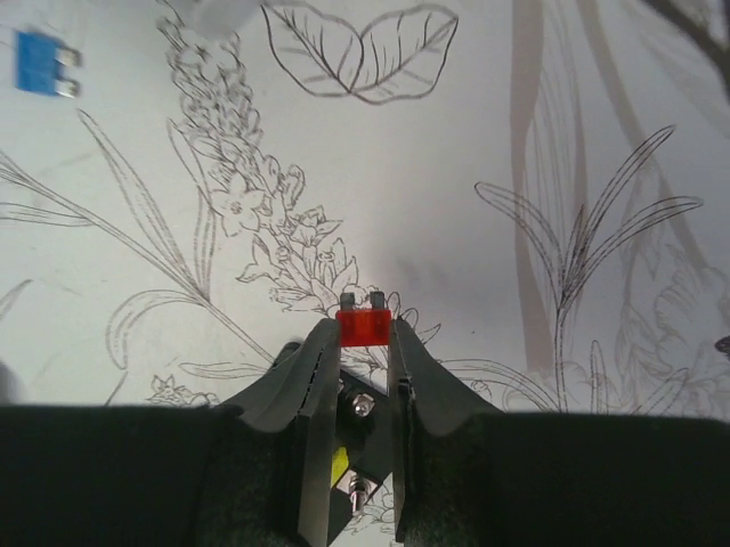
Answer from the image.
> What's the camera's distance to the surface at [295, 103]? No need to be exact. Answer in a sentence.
It's 0.16 m away.
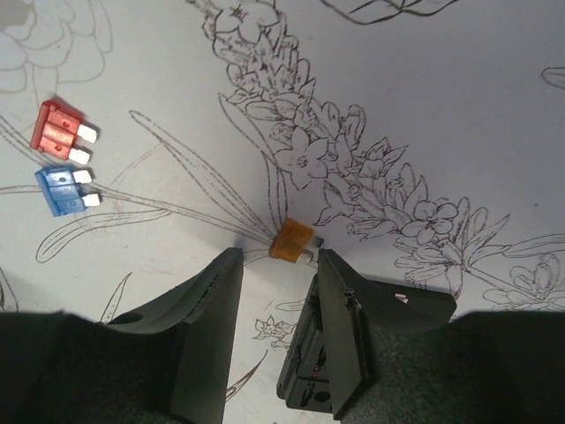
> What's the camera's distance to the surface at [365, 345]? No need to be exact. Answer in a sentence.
It's 0.07 m away.
